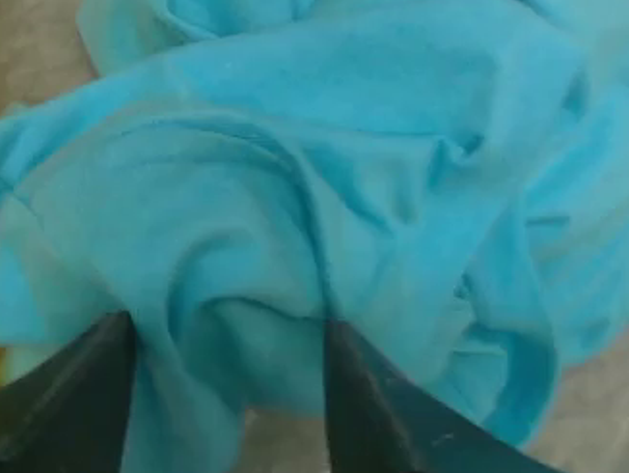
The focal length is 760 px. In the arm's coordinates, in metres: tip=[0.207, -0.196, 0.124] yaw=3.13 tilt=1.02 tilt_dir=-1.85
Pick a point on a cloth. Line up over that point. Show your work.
Cloth: pixel (411, 112)
Going straight down, the gripper lands at: (194, 330)
Gap right in the image ≈ 0.060 m
Gap up in the image ≈ 0.058 m
Image right, in the arm's axes = (cos(yaw), sin(yaw)) = (cos(3.13), sin(3.13)) = (-1.000, 0.012)
Image up, in the arm's axes = (-sin(yaw), cos(yaw)) = (-0.012, -1.000)
Move = gap right × image right + gap up × image up = 0.060 × (-1.000, 0.012) + 0.058 × (-0.012, -1.000) = (-0.061, -0.057) m
New position = tip + move = (0.207, -0.196) + (-0.061, -0.057) = (0.146, -0.253) m
Length of the move = √((-0.061)² + (-0.057)²) = 0.083 m
Lined up already (within 0.02 m)? 0.083 ≥ 0.02, so no
